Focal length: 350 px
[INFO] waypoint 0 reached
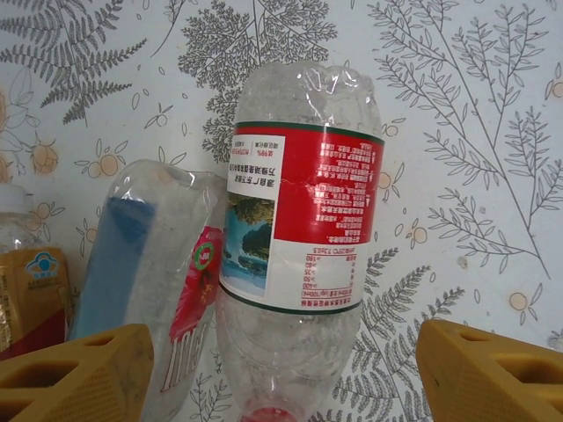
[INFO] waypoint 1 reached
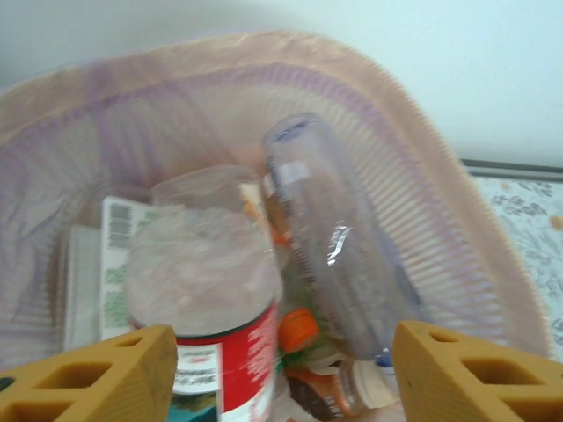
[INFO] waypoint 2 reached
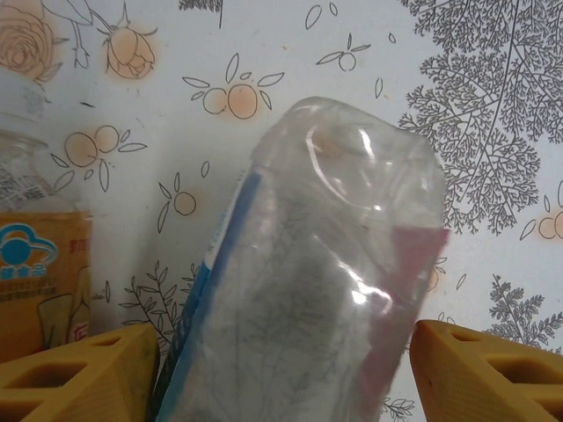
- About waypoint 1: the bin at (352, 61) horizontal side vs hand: right
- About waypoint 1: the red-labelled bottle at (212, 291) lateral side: left
